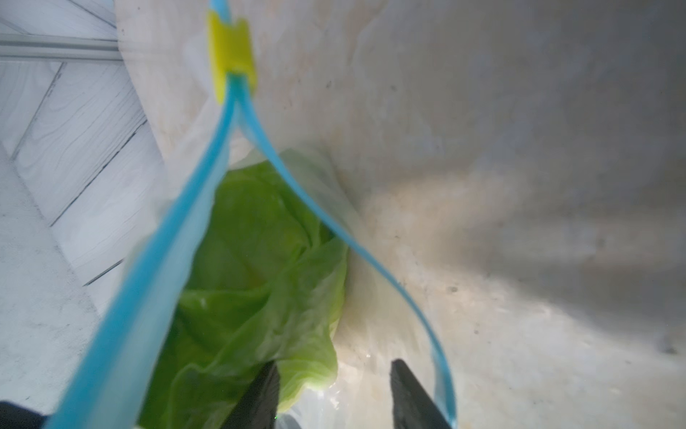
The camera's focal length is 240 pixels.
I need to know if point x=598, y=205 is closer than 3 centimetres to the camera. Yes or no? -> No
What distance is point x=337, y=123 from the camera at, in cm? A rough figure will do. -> Looks like 13 centimetres.
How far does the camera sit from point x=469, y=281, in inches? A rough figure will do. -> It's about 4 inches away.
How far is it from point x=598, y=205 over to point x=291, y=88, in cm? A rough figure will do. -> Straight line: 14 centimetres.
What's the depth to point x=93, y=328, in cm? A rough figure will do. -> About 49 centimetres.
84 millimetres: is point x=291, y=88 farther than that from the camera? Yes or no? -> Yes
